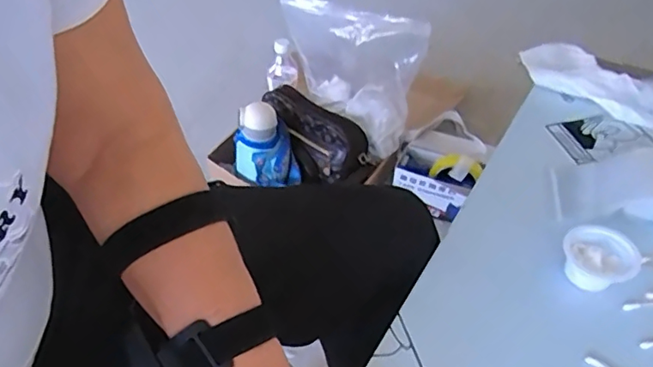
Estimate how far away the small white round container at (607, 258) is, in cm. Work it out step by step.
Opposite edges: (565, 258), (643, 258)
True size ≈ 6.1 cm
Size in pixels = 643 − 565 = 78 px
Focal length ≈ 540 px
Distance = focal length × true size ÷ size in pixels = 540 × 6.1 ÷ 78 = 42.2 cm
